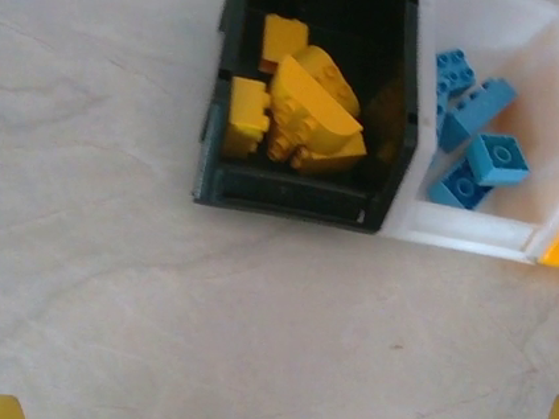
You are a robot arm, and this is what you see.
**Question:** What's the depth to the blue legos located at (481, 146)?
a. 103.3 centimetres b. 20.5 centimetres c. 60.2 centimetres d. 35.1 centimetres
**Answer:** d

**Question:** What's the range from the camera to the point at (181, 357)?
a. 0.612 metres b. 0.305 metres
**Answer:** b

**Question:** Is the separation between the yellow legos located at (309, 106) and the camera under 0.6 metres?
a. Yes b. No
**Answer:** a

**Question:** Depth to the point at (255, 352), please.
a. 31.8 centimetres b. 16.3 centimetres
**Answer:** a

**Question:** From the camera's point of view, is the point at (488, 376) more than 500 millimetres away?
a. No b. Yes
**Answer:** a

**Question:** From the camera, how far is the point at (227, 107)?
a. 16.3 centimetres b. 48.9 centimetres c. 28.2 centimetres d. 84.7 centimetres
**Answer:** c

